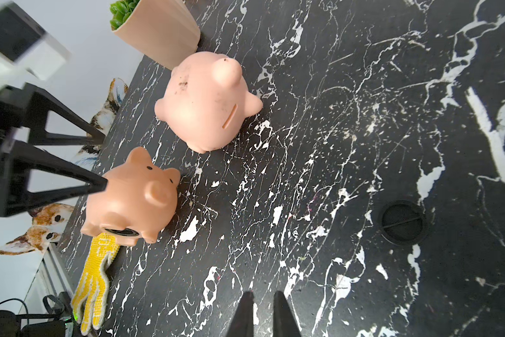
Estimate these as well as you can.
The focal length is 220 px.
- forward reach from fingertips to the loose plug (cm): 8.5
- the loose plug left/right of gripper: right
